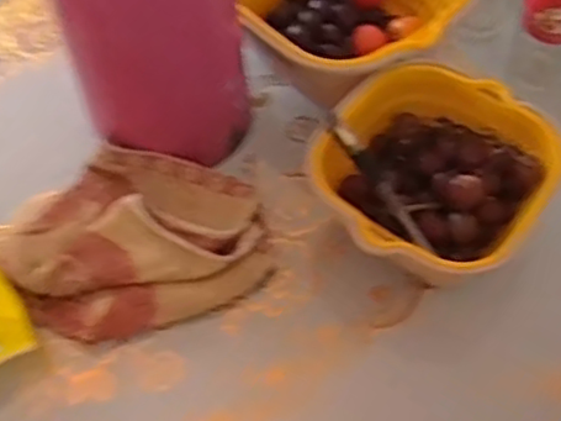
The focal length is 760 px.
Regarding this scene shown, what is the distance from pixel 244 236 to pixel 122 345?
119mm

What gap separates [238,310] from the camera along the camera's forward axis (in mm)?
583

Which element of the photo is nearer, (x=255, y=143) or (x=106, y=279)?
(x=106, y=279)

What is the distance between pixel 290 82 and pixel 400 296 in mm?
238

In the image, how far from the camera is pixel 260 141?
0.675 m

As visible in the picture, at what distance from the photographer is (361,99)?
25.22 inches

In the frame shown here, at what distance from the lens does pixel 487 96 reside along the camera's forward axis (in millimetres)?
602

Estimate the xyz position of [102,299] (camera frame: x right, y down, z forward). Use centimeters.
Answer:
(-12.7, 6.4, 56.8)

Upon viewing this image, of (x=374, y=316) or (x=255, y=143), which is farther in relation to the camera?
(x=255, y=143)

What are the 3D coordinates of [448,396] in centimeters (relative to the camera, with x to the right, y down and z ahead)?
(12.3, 13.8, 54.8)

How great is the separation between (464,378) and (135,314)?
0.246 metres

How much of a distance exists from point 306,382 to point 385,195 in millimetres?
149

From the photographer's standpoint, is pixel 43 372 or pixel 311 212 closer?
pixel 43 372

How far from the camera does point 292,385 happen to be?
55.1 cm

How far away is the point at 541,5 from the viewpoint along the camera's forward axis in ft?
2.066

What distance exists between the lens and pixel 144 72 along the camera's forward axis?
59.1 cm

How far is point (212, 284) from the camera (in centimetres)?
57.0

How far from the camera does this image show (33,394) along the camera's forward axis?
55.4 cm

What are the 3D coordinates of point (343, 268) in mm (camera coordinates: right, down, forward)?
(50, 46, 597)

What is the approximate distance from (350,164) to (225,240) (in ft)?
0.365

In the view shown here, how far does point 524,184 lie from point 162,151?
0.958 ft
